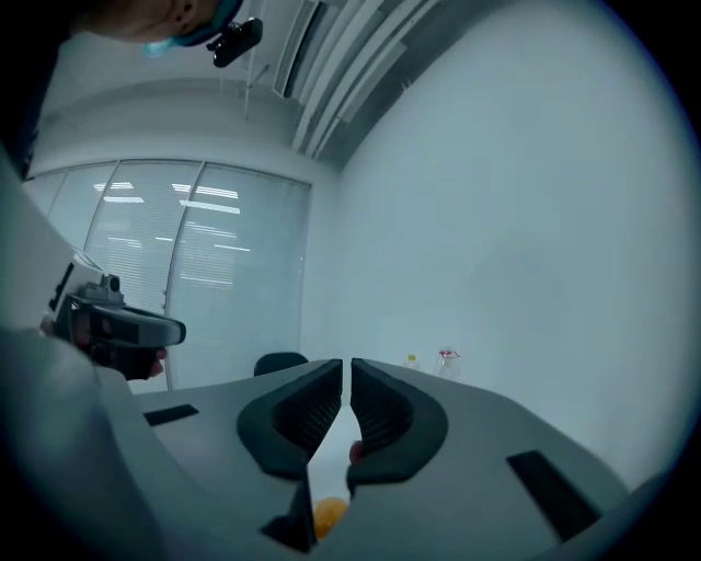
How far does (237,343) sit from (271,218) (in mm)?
1116

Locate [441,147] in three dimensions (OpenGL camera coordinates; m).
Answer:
(0.430, 0.607, -0.592)

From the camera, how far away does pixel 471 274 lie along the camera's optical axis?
1.577 ft

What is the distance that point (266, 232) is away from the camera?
136.3cm

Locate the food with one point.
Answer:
[326,515]

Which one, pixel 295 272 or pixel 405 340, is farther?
pixel 295 272

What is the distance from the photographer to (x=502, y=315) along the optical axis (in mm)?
378

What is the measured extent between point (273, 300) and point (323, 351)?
0.64 meters

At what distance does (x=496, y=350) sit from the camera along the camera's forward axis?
1.221 ft

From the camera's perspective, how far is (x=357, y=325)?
105.7 cm

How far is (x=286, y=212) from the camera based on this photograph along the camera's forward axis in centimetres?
146.8

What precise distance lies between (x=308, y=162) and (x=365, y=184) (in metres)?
0.92

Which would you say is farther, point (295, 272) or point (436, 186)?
point (295, 272)

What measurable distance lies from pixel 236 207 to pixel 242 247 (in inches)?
15.04

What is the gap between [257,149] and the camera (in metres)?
1.36

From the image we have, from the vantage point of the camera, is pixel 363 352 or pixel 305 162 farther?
pixel 305 162

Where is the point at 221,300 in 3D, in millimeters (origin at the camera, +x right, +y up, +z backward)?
(-1013, -181, -1123)

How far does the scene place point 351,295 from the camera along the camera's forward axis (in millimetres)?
1181
